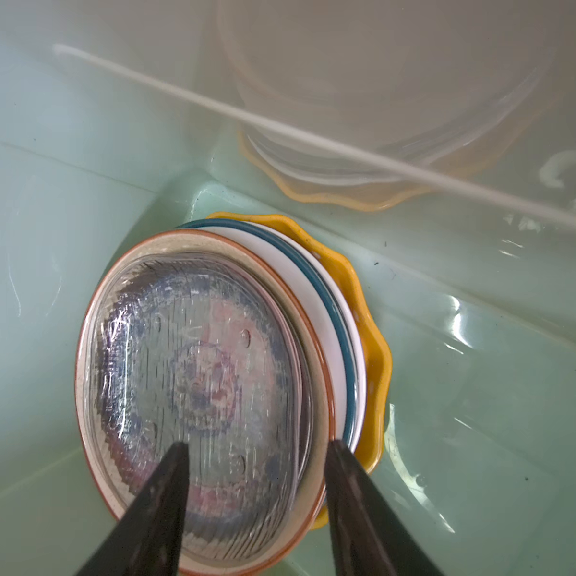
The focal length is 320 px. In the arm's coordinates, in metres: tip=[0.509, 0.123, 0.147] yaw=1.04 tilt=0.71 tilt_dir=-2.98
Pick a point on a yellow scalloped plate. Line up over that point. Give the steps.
Yellow scalloped plate: pixel (378, 356)
Spot straight below the gripper: (322, 392)
Error right in the picture ≈ 0.022 m
Error up in the picture ≈ 0.013 m
Picture right, in the arm's axes = (cos(yaw), sin(yaw)) = (cos(1.04), sin(1.04)) = (0.506, 0.862)
Picture up, in the arm's axes = (-sin(yaw), cos(yaw)) = (-0.862, 0.506)
Move = error right × picture right + error up × picture up = 0.022 × (0.506, 0.862) + 0.013 × (-0.862, 0.506) = (0.000, 0.026) m
Target = tip + move = (0.509, 0.123) + (0.000, 0.026) = (0.509, 0.149) m
Distance to move = √(0.000² + 0.026²) = 0.026 m
Lined up already (within 0.02 m)? 0.026 ≥ 0.02, so no
